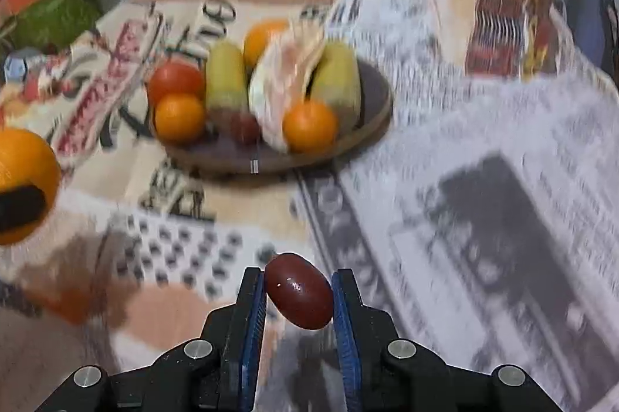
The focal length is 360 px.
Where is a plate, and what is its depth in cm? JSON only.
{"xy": [215, 152], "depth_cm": 24.8}
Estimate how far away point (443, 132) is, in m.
0.246
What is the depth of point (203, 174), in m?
0.259
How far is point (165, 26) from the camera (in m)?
0.449
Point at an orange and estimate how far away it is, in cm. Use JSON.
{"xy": [310, 123], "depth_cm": 21.7}
